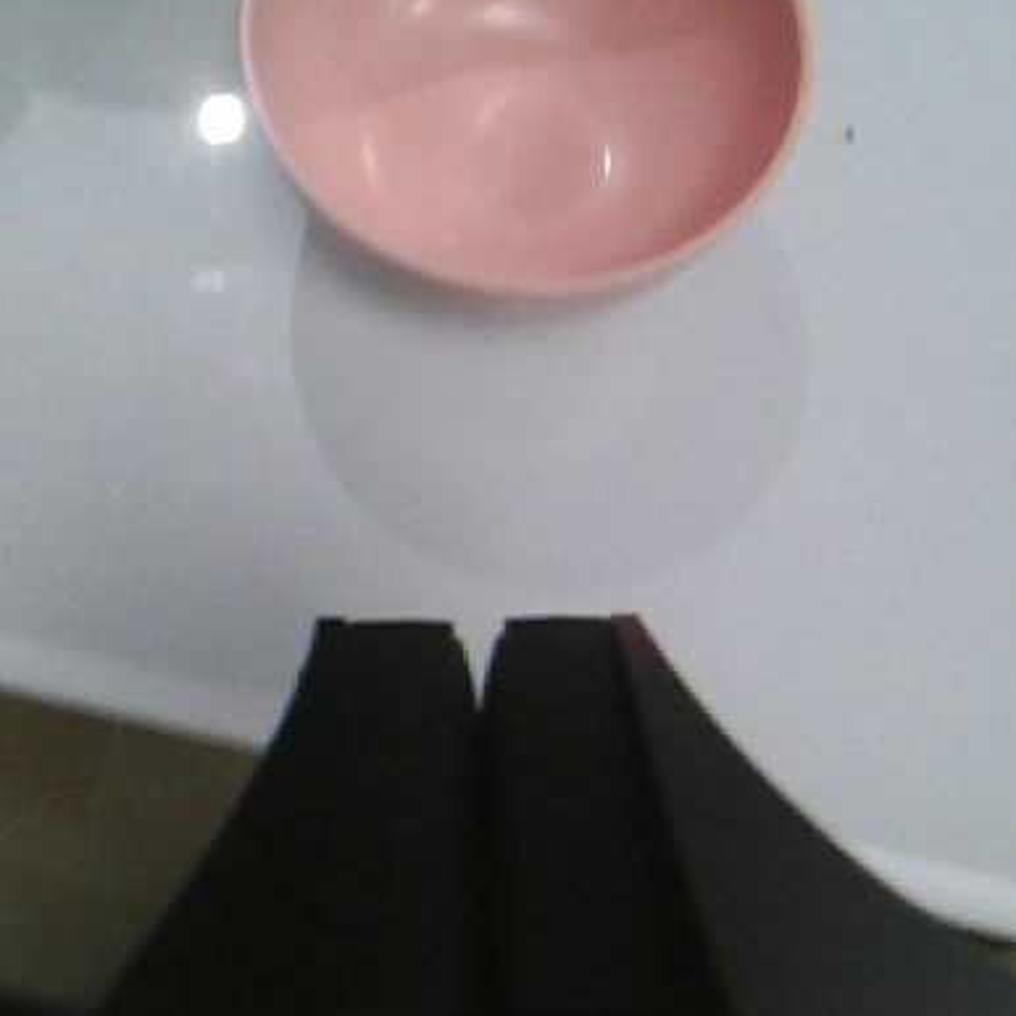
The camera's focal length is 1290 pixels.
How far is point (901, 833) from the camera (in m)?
0.299
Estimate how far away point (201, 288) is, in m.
0.342
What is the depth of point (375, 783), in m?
0.085
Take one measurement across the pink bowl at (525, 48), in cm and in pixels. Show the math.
Physical size ≈ 13.2 cm
Edges: (243, 48), (804, 48)
Size in pixels = 804 − 243 = 561 px
